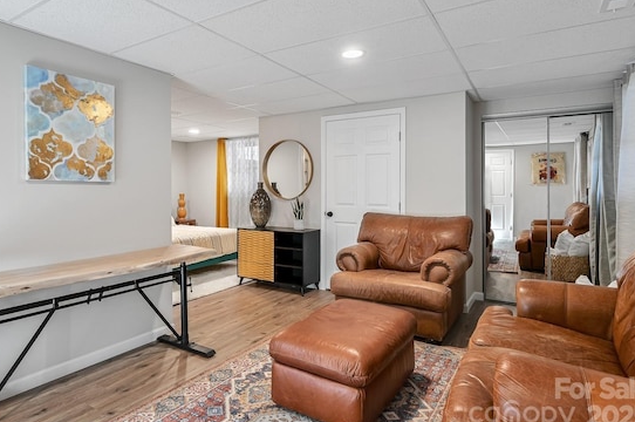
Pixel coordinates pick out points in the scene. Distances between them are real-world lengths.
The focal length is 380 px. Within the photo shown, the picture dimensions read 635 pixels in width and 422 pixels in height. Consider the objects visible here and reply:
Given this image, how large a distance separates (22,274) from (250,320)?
200 cm

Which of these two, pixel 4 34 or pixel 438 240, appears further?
pixel 438 240

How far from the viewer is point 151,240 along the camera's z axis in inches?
123

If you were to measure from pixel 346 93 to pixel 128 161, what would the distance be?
224 cm

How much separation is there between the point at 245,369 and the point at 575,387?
2036mm

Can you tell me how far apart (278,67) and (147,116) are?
1.15m

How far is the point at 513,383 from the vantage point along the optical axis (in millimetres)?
1259

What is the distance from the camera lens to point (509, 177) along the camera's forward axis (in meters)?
4.32

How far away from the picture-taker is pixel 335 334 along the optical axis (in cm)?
212

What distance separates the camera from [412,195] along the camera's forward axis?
167 inches

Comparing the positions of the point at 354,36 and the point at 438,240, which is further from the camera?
the point at 438,240

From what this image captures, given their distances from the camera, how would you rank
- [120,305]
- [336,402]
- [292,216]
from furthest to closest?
[292,216] → [120,305] → [336,402]

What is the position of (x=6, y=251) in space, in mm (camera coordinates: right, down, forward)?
(-1882, 244, 2249)

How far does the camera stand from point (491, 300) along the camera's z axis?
442 cm

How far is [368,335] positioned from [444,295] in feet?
3.95

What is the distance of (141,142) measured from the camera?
302 cm

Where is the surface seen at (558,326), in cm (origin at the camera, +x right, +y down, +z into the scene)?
(135, 64, 223)

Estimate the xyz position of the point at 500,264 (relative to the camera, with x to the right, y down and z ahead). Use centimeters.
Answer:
(208, 60, 447)

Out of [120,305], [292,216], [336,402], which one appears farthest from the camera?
[292,216]

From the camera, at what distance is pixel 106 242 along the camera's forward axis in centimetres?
279

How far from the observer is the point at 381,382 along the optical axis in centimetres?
210

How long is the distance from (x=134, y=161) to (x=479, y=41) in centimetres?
268
